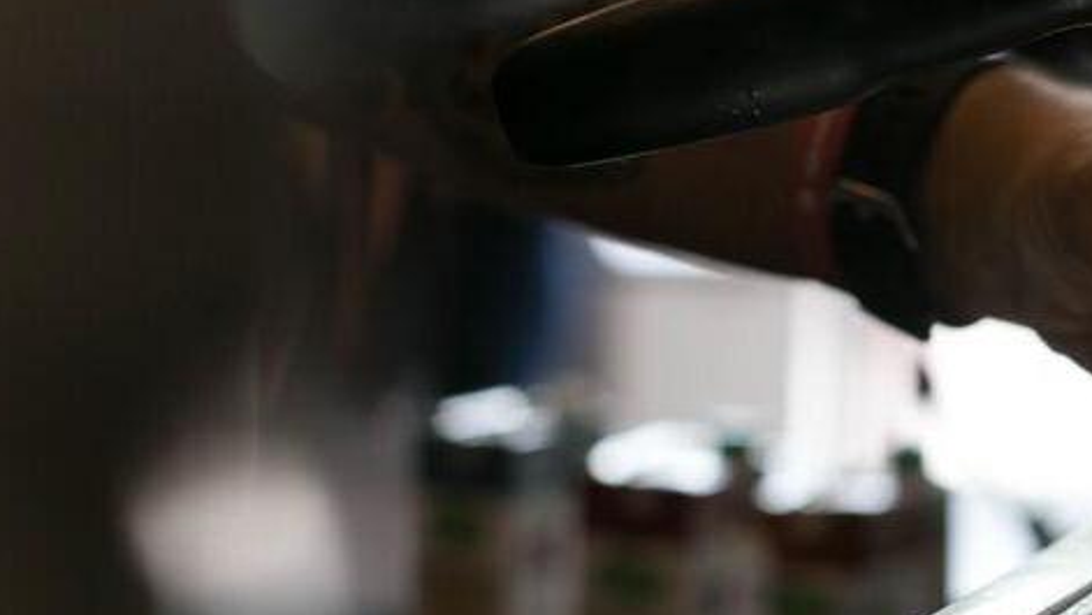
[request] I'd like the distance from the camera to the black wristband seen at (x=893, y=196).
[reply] Roughly 84.3 cm.
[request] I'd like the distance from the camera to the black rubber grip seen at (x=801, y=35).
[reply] Roughly 60.2 cm.
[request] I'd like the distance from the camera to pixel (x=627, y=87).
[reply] Roughly 59.2 cm.
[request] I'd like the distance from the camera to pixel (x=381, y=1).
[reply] Roughly 116.7 cm.
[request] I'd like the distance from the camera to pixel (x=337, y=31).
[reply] Roughly 116.5 cm.
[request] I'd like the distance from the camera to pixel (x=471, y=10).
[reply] Roughly 107.0 cm.
